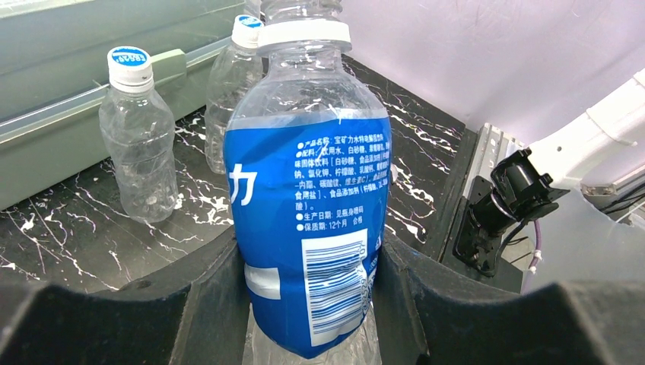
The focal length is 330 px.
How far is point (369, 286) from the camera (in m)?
0.11
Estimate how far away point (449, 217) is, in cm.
54.9
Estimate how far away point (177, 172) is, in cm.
44.9
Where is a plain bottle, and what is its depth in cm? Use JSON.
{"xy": [135, 114], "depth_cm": 27.0}
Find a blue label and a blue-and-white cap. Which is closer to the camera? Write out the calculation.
Blue label: pixel (307, 170), depth ≈ 9.0 cm
Blue-and-white cap: pixel (128, 58), depth ≈ 24.7 cm
Compare the depths: 9.0 < 24.7
Answer: blue label
